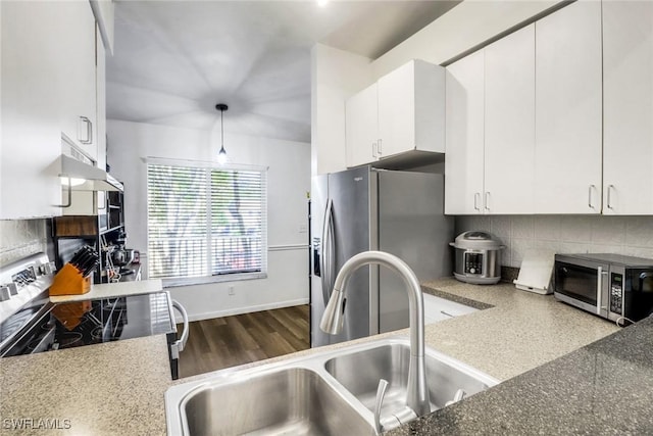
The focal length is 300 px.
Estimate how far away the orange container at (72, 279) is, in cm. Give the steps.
Endpoints: (49, 287), (90, 287)
Physical size ≈ 22.8 cm
Size in pixels = 90 - 49 = 41 px
Depth = focal length · physical size / size in pixels = 300 · 22.8 / 41 = 166.8 cm
